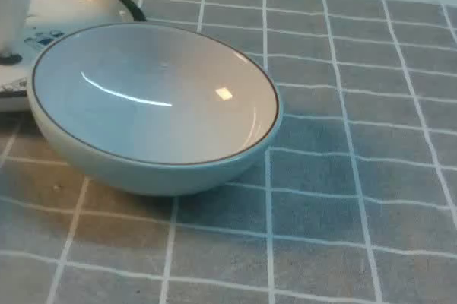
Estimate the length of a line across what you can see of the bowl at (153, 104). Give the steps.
Real span ≈ 12.3 cm
Edges: (28, 84), (276, 134)
Span in the image = √((276 - 28)² + (134 - 84)²) = 253 px
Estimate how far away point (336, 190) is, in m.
0.373
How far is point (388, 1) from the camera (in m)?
0.565
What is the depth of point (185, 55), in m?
0.392
